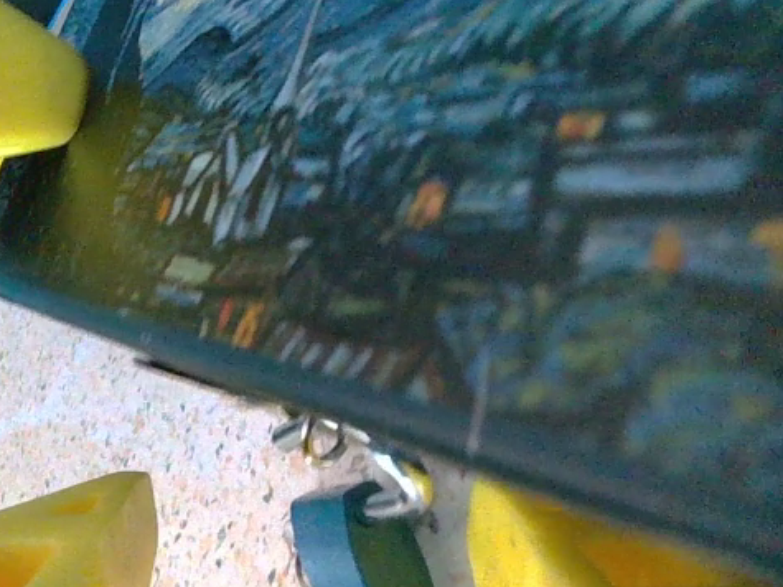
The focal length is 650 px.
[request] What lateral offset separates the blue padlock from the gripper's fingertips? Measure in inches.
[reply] right by 0.3
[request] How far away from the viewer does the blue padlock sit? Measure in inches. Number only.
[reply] 4.1
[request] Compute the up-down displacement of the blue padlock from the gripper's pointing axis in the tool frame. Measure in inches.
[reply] down by 0.7
